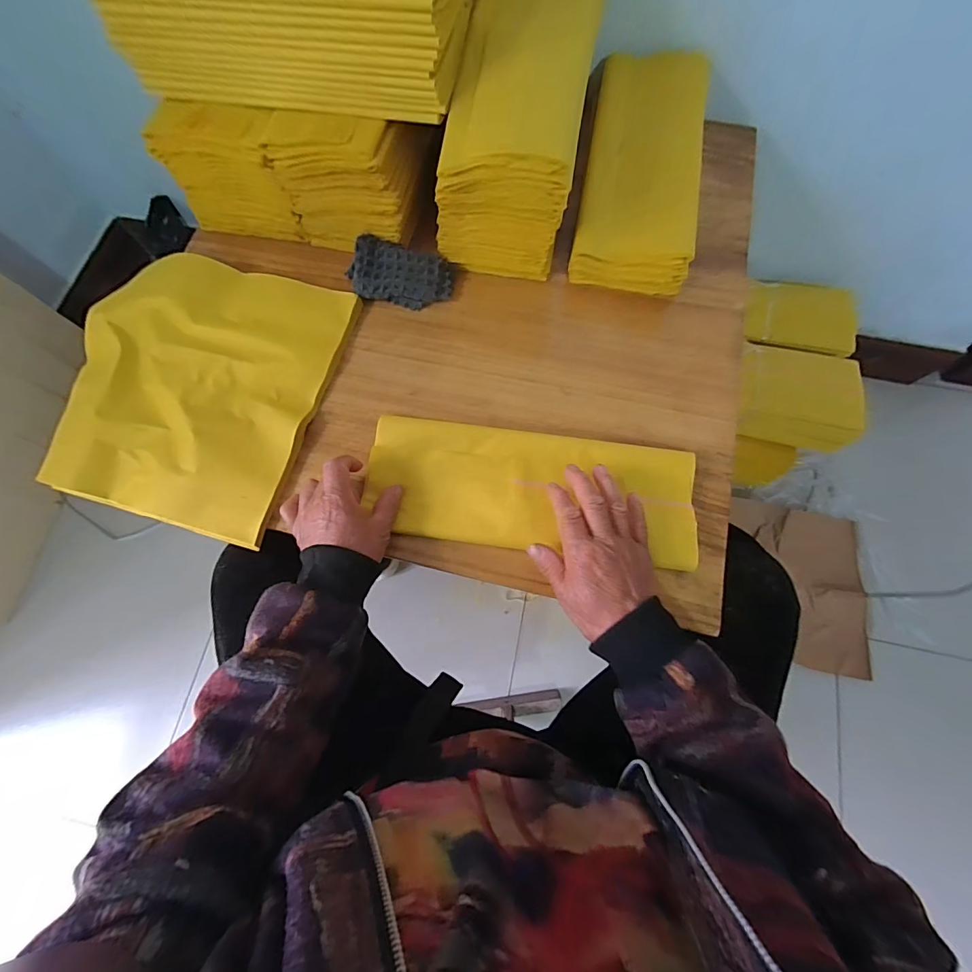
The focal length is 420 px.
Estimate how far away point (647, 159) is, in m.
0.45
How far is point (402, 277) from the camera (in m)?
0.47
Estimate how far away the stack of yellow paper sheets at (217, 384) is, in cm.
45.0
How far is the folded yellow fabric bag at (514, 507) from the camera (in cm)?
40.4
